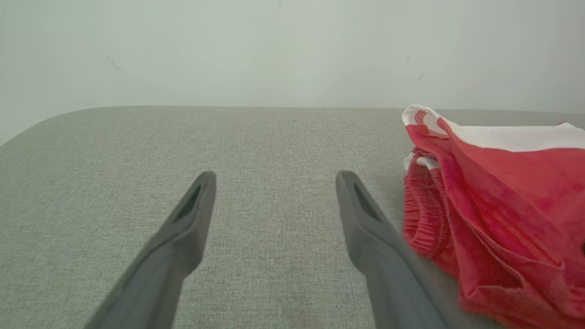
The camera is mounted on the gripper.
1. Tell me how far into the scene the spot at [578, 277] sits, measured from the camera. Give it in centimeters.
15 centimeters.
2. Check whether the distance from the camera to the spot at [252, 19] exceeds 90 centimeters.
No.
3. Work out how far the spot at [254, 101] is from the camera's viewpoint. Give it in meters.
0.56 meters.
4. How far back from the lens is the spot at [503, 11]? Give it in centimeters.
50 centimeters.
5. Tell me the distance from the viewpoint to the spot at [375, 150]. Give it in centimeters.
30 centimeters.
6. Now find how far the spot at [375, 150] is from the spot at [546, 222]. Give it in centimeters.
16 centimeters.
